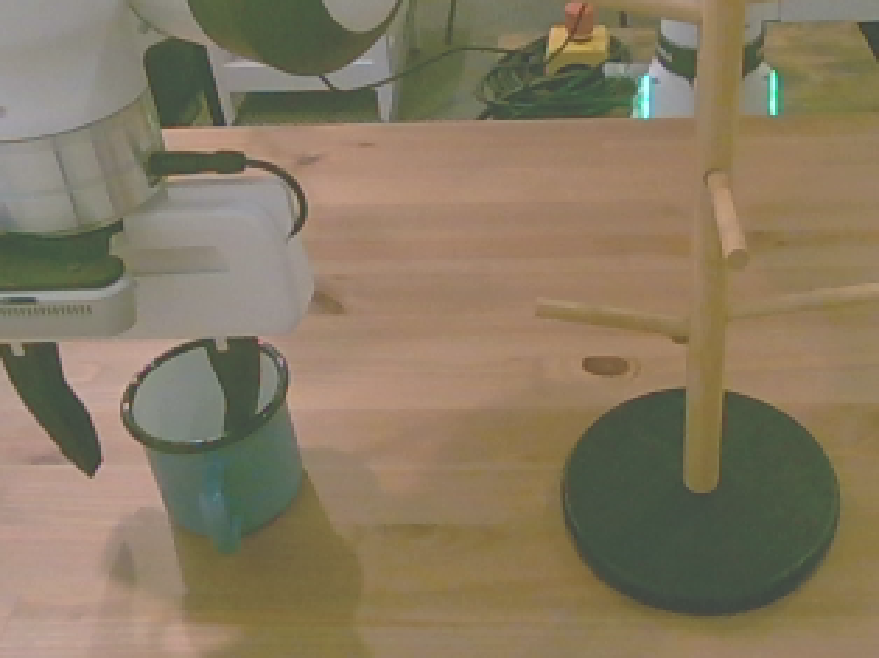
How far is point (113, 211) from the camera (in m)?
0.49
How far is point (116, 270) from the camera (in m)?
0.52
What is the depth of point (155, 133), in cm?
50.3
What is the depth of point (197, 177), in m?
0.51
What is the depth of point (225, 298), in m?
0.52
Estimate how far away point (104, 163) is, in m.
0.48
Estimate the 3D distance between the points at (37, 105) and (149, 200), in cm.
7.0
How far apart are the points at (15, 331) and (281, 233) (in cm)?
14.9
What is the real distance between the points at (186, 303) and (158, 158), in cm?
7.3
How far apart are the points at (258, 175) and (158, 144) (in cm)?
4.9
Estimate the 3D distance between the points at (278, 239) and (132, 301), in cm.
8.1
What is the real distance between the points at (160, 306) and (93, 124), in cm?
10.3
